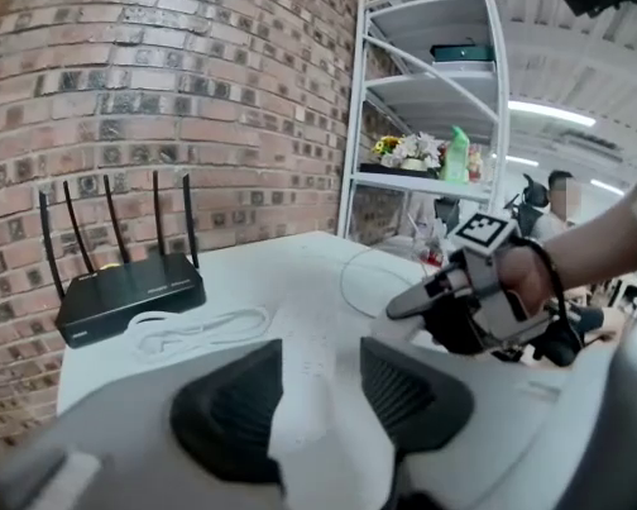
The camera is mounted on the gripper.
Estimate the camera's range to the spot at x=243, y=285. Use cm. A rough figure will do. 37cm or so.
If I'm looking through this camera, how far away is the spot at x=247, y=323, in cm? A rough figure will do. Maybe 26cm.
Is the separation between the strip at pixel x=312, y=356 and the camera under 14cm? Nope
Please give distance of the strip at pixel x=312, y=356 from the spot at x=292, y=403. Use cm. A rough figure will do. The distance is about 7cm.
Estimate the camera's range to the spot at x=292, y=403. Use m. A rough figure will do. Maybe 0.17m.
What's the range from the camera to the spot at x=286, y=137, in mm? It's roughly 560mm from the lens.
